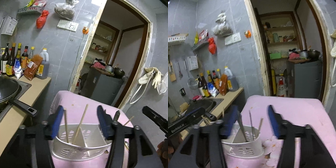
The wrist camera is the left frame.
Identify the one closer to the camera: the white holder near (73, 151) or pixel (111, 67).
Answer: The white holder near (73, 151).
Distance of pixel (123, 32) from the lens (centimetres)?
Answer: 152.3 centimetres.
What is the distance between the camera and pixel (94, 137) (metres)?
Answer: 0.204 metres.
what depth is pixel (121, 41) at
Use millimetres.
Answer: 1583 millimetres.
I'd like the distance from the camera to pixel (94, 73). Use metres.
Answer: 1.344 metres.
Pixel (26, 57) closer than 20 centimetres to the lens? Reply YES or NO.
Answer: NO.
